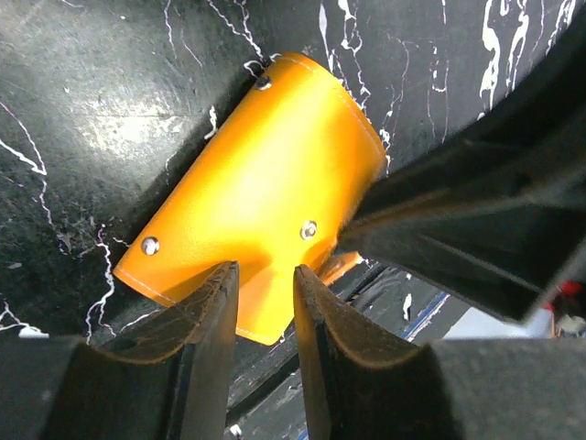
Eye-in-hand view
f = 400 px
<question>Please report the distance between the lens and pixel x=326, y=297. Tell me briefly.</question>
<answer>The camera is 10.7 centimeters from pixel x=326, y=297.</answer>
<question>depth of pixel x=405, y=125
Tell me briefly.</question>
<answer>Roughly 23.9 centimeters from the viewpoint.</answer>
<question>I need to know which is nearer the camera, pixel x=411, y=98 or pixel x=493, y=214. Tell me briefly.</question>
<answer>I'd say pixel x=493, y=214.</answer>
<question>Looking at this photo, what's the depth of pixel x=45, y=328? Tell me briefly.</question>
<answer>Pixel x=45, y=328 sits about 13.4 centimeters away.</answer>
